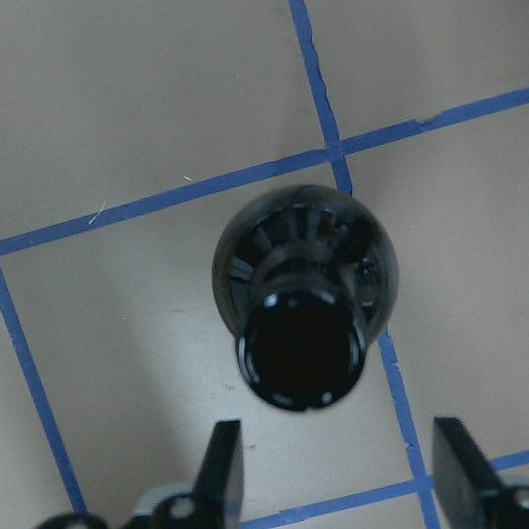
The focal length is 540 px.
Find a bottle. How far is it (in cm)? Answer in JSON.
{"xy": [305, 269], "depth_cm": 16.1}
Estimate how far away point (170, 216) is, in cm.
35.9
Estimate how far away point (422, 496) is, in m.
0.384
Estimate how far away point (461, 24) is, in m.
0.338
